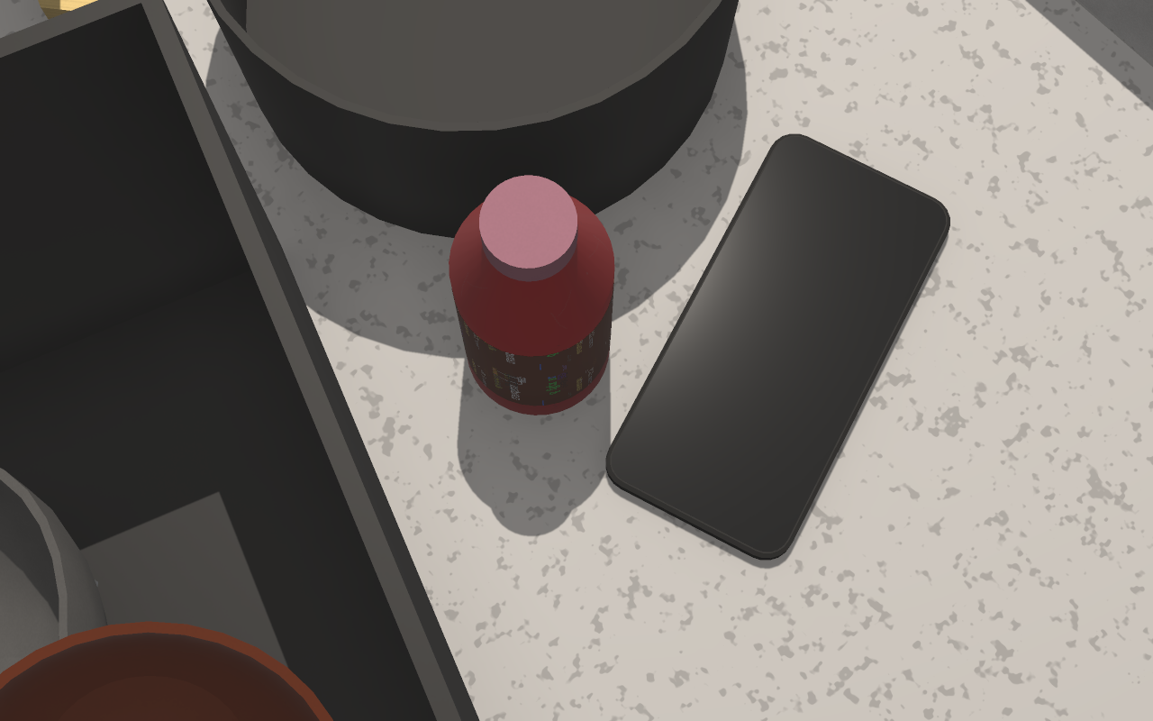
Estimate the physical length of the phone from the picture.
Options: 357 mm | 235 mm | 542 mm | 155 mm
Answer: 155 mm
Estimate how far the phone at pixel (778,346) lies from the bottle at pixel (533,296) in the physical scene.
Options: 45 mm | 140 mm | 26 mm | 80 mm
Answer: 140 mm
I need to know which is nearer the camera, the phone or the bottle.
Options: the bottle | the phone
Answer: the bottle
